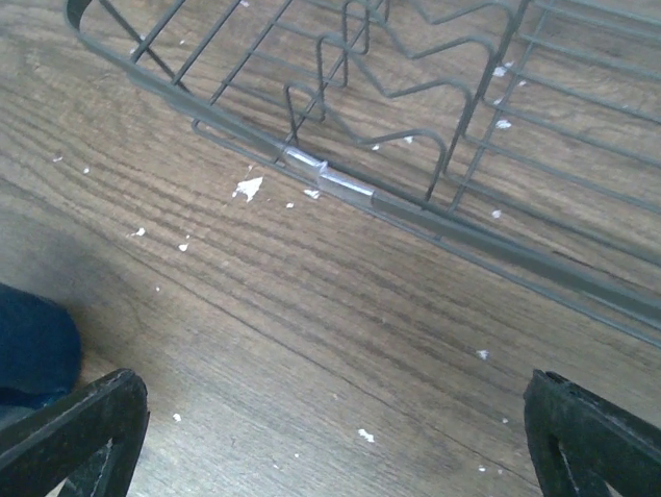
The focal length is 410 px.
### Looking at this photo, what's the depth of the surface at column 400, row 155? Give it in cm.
approx. 27.0cm

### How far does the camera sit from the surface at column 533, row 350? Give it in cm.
approx. 22.4cm

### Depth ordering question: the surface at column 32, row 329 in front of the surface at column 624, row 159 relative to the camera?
yes

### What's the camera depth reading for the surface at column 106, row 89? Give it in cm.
approx. 31.0cm

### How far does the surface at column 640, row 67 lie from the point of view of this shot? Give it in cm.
approx. 27.5cm

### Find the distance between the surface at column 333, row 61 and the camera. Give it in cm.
approx. 29.9cm

